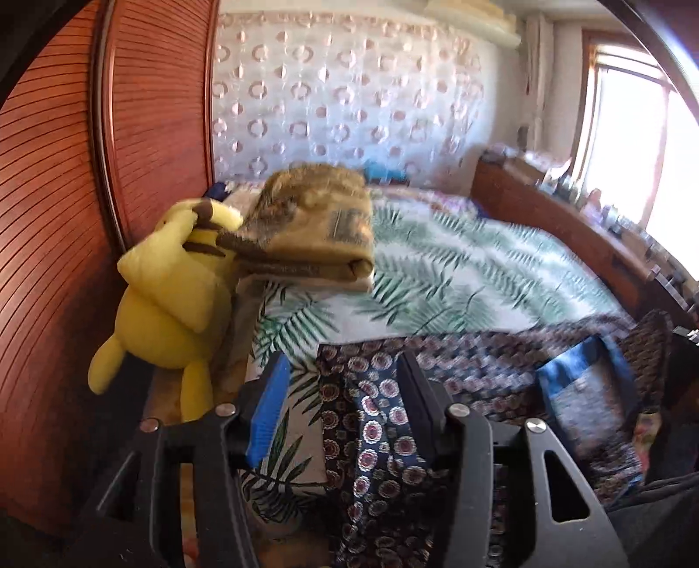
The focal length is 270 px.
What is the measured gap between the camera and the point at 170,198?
2.385 ft

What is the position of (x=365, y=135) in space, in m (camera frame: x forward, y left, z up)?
(1.834, -0.183, 1.238)

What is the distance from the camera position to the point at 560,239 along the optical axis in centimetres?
126.2

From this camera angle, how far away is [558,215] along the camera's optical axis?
1258mm

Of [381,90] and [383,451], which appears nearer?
[383,451]

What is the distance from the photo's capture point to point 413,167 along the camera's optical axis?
199.7 centimetres

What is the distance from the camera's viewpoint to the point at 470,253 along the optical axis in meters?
0.39

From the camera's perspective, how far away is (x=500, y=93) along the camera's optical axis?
1554 millimetres

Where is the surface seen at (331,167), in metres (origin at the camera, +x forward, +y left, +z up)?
(0.466, 0.020, 0.238)

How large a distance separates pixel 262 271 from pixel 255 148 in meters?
1.97

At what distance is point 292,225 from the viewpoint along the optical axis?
1.037 feet

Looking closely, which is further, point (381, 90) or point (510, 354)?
point (381, 90)

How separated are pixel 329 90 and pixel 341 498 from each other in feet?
7.13

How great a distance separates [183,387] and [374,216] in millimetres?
444

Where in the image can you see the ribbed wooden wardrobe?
[57, 227]

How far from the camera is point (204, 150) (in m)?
0.95

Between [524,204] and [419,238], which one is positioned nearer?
[419,238]

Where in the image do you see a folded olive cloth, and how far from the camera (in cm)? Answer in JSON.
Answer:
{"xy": [319, 232], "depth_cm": 30.0}

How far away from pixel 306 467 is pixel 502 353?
205mm

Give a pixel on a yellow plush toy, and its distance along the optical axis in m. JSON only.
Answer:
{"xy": [175, 297], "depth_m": 0.354}
